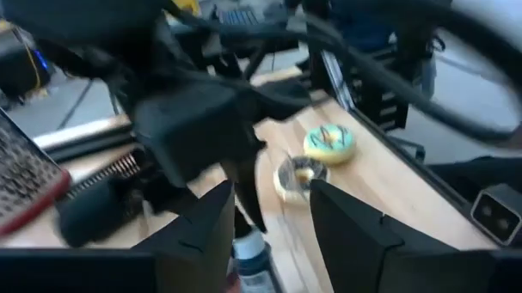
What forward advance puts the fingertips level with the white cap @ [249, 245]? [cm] 7.6
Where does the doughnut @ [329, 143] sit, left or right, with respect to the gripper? right
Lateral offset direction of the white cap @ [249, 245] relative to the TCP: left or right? left
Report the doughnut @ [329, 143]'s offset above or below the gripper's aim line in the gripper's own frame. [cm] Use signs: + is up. -9.9
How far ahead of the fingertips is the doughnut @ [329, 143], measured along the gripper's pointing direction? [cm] 31.8
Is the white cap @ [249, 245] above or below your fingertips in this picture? below
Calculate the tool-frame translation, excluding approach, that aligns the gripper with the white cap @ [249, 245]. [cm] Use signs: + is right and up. -1.0, -9.2
